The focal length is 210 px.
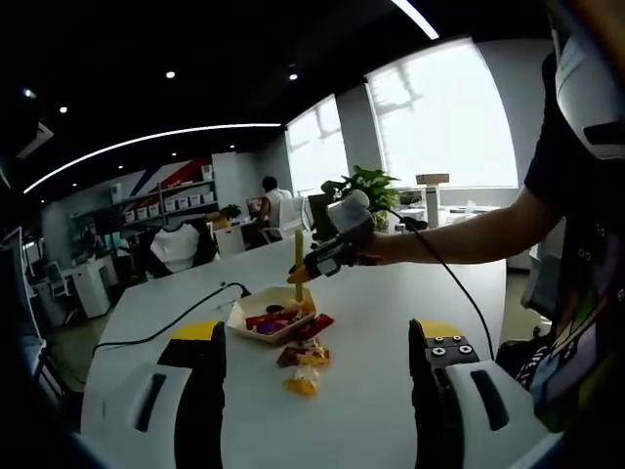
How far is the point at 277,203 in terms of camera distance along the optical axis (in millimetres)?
2662

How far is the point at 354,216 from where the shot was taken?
332mm

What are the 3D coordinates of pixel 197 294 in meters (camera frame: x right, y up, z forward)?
(-0.412, -0.213, 0.594)

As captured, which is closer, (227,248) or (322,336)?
(322,336)

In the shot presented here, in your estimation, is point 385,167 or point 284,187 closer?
point 385,167

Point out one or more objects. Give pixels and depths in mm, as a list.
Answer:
- desk (381,322): 360 mm
- container (270,319): 398 mm

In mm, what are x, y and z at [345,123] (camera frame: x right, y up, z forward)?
(410, 1639, 2769)

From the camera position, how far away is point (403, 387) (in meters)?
0.200

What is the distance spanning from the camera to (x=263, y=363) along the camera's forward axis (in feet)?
0.955

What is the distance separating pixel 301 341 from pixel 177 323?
359 mm

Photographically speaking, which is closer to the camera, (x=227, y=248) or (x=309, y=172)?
(x=227, y=248)

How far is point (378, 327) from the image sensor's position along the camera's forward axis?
0.349 m

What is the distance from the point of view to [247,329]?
38.5 cm

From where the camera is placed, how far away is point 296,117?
11.641 feet

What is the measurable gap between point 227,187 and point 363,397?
5.218m

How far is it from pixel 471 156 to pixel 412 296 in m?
2.047

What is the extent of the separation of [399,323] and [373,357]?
0.099m

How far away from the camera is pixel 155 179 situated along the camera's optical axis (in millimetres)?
3693
